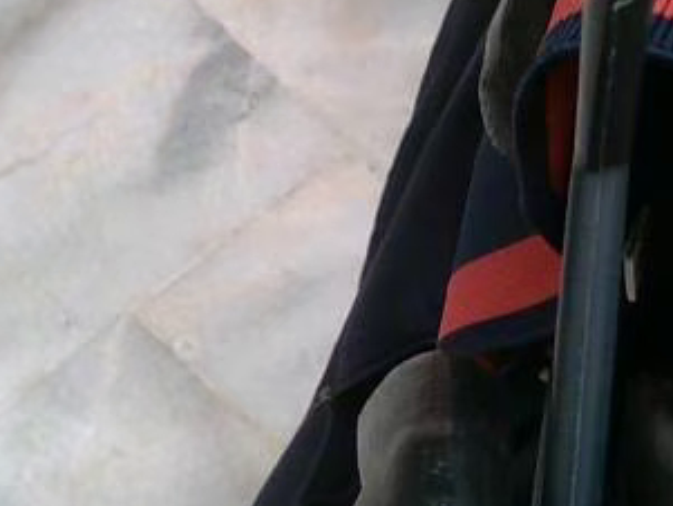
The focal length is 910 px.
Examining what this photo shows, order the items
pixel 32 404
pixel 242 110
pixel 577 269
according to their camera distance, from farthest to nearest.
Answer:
1. pixel 242 110
2. pixel 32 404
3. pixel 577 269

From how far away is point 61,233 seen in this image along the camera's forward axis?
892mm

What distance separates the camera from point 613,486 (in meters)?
0.079

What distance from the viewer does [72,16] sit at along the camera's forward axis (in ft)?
3.335

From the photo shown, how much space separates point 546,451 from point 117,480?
75.3 centimetres

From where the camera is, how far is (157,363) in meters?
0.831

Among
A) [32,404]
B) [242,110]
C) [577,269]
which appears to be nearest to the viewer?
[577,269]

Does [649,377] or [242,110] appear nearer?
[649,377]

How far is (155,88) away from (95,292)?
9.29 inches

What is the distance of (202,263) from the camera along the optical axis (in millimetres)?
883

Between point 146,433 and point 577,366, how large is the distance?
764mm

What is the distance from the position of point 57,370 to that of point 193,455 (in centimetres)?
14.2

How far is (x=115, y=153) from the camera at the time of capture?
93.7 cm

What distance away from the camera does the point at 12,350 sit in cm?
83.4

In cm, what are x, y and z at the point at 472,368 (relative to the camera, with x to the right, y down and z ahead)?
(1.4, 1.2, 8.9)

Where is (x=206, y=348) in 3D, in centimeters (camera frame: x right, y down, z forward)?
(-11.4, 8.8, 84.1)

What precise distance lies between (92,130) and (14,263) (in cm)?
15.7

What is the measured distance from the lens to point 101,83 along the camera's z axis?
978mm

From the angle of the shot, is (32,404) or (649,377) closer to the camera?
(649,377)

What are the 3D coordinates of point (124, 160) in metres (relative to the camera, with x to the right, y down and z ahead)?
(-0.203, -0.088, 0.935)

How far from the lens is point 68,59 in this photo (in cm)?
99.0

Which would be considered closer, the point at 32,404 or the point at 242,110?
the point at 32,404

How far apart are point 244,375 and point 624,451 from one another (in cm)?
76.5
